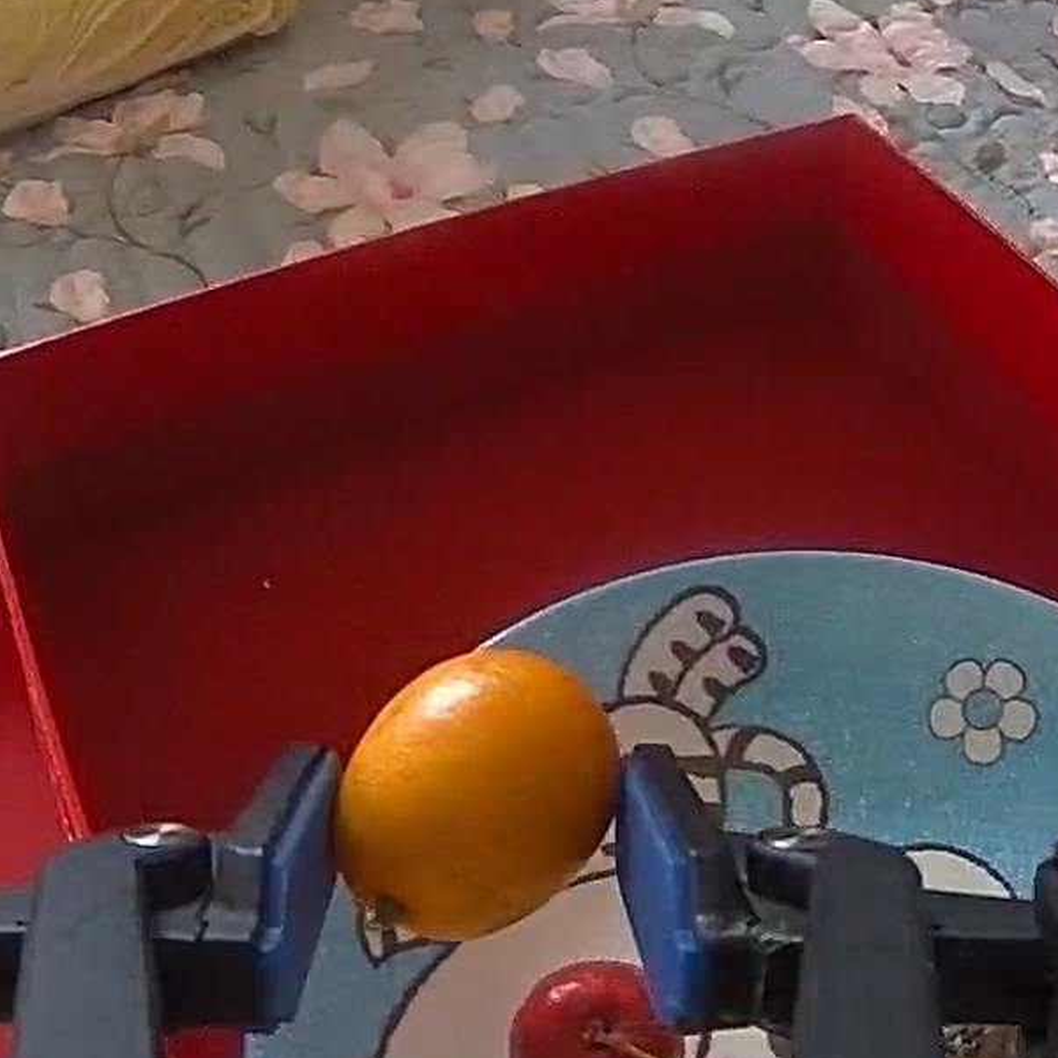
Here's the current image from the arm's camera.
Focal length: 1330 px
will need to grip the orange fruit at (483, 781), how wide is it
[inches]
1.4 in.
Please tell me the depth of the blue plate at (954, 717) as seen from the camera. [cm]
26.2 cm.
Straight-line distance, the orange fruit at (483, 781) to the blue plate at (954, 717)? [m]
0.154 m.
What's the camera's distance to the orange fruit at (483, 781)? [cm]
14.4 cm.
